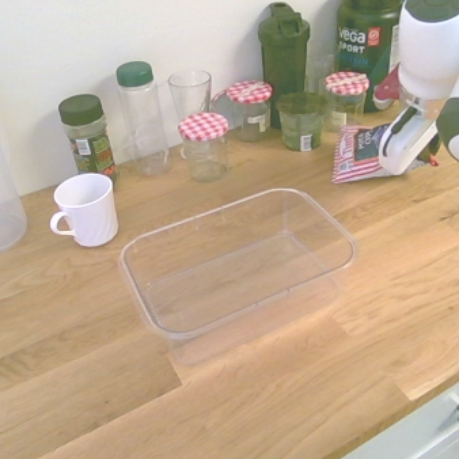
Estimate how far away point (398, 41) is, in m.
0.607
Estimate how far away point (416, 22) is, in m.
0.559
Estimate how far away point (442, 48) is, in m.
0.568
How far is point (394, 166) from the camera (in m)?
0.723
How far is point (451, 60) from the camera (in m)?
0.585
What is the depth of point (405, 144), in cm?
69.7
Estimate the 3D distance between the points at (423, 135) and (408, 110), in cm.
5.9
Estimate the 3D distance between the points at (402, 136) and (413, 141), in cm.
3.9
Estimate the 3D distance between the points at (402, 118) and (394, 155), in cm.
5.0
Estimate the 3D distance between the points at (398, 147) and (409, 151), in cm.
4.1
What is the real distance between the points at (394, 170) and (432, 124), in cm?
8.1
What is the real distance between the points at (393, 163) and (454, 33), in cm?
20.8
